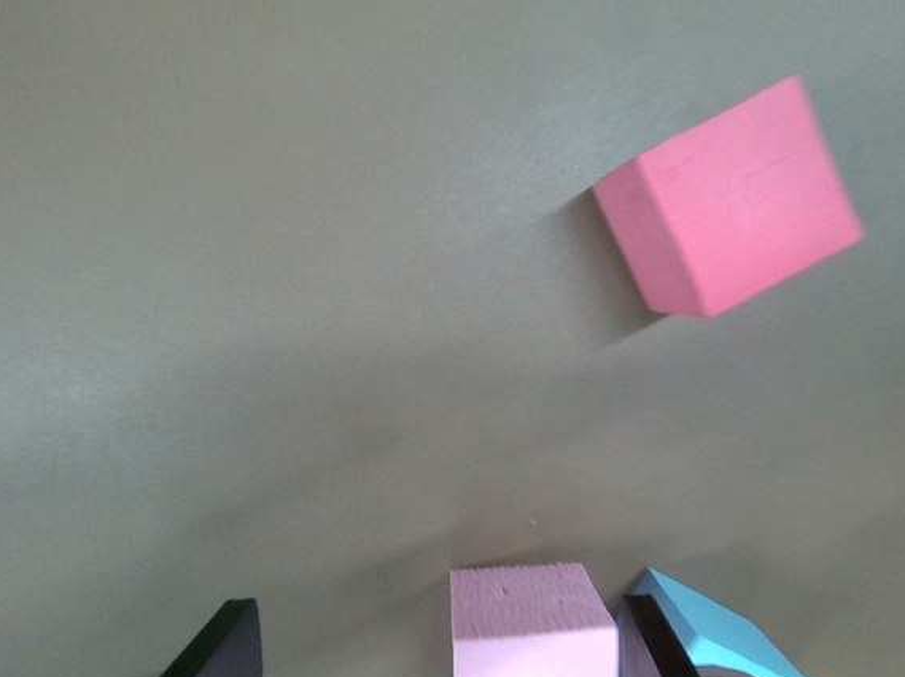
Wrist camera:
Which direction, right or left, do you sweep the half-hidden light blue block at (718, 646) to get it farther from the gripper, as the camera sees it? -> Right.
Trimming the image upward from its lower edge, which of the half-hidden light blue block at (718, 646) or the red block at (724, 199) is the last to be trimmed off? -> The red block.
